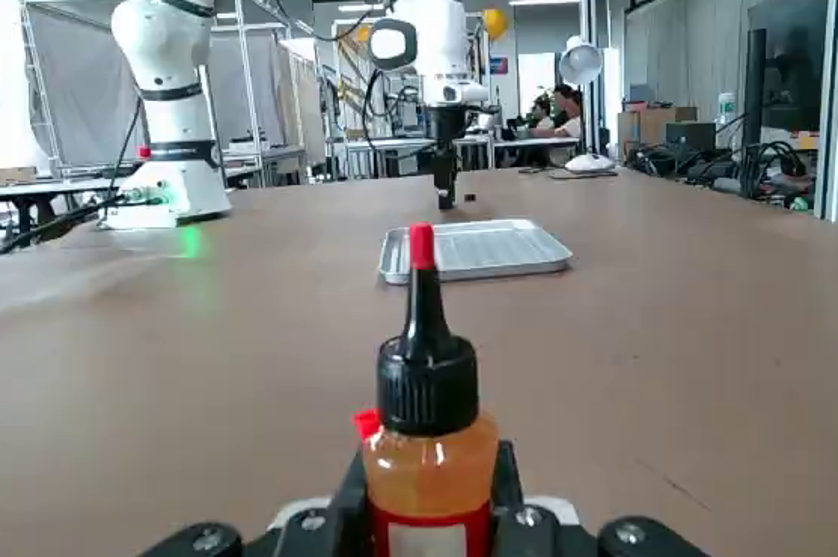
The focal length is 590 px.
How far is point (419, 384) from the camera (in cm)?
11.5
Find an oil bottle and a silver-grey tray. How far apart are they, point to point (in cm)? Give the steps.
Oil bottle: at (431, 452), depth ~ 11.5 cm
Silver-grey tray: at (495, 249), depth ~ 68.7 cm
Offset in the image plane ~ 6.2 cm
Depth offset = 68.7 - 11.5 = 57.2 cm
Distance = sqrt(offset in the image plane**2 + depth offset**2) = sqrt(6.2**2 + 57.2**2) = 57.5 cm
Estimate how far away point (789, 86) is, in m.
1.346
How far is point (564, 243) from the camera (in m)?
0.712
